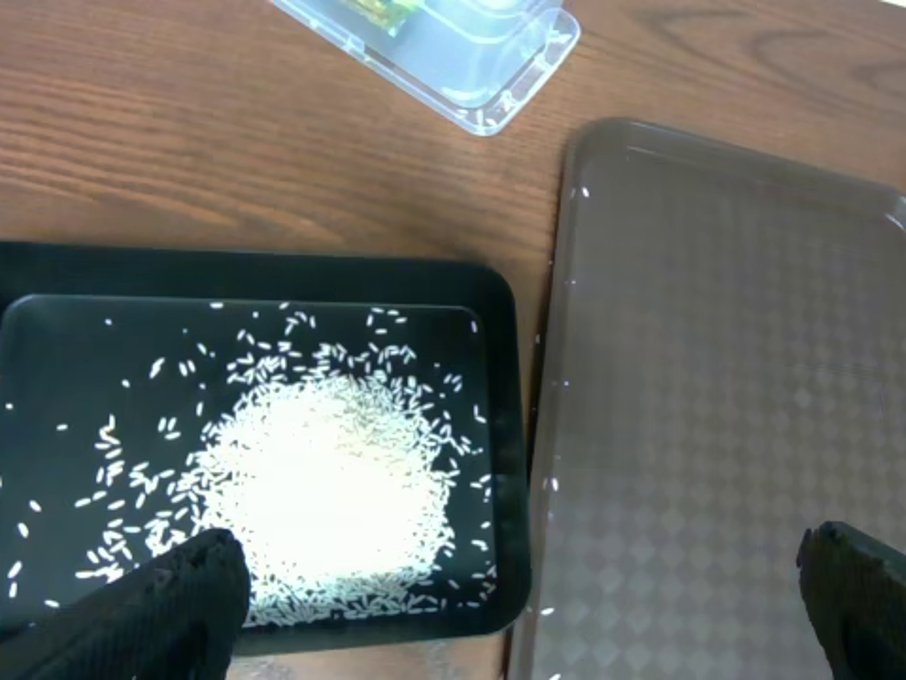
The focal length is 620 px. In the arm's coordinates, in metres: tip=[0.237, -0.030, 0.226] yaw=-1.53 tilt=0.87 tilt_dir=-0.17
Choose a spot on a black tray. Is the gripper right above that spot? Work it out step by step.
Black tray: pixel (17, 346)
Where the gripper would land: (406, 580)
Error right in the picture: about -0.201 m
Error up in the picture: about 0.106 m
Picture right, in the arm's axes = (cos(yaw), sin(yaw)) = (cos(-1.53), sin(-1.53)) = (0.041, -0.999)
Picture up, in the arm's axes = (-sin(yaw), cos(yaw)) = (0.999, 0.041)
Move = error right * picture right + error up * picture up = -0.201 * (0.041, -0.999) + 0.106 * (0.999, 0.041) = (0.098, 0.205) m
New position = tip + move = (0.237, -0.030) + (0.098, 0.205) = (0.335, 0.175) m
Length of the move = sqrt(0.098^2 + 0.205^2) = 0.227 m
Lined up (within 0.02 m)? 0.227 >= 0.02, so no
